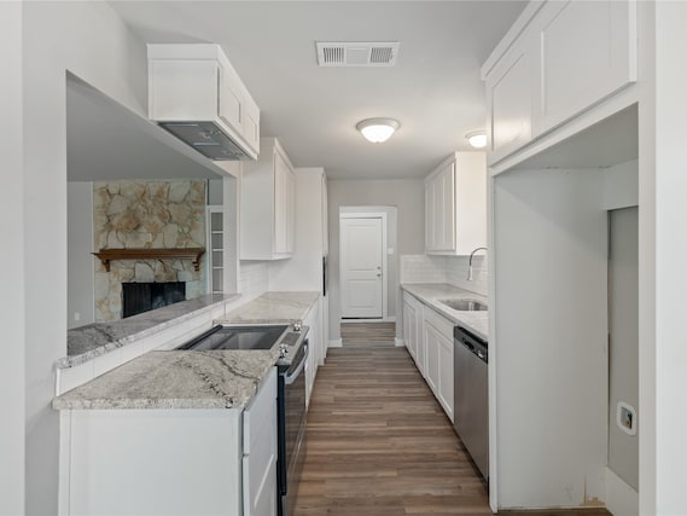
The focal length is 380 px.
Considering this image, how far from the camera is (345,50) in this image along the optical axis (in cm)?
184

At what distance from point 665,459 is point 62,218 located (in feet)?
6.14

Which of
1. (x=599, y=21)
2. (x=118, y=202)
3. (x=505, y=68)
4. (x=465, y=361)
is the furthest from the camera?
(x=118, y=202)

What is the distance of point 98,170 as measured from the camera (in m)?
4.99

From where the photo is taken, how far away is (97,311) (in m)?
5.94

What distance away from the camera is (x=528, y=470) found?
1.95m

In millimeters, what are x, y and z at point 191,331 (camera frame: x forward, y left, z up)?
(2256, 906, -440)

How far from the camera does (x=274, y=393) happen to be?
1.68 m

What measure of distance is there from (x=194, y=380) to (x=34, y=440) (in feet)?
1.48

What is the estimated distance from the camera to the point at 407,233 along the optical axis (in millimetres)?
5266

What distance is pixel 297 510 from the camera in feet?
6.46

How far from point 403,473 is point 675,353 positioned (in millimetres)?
1807

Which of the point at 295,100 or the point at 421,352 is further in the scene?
the point at 421,352

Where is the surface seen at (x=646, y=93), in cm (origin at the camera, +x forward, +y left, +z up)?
(93, -76, 41)

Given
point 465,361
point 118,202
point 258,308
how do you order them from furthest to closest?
point 118,202, point 258,308, point 465,361

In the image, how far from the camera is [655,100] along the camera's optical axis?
909 millimetres

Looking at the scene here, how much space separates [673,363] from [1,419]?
5.89 ft

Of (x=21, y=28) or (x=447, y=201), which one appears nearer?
(x=21, y=28)

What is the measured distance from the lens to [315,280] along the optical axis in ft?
14.6

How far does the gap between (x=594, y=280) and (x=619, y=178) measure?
1.72 feet

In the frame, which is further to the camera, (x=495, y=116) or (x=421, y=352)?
(x=421, y=352)

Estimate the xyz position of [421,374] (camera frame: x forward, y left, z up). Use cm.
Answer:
(397, -83, -122)

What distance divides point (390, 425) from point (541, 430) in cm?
122
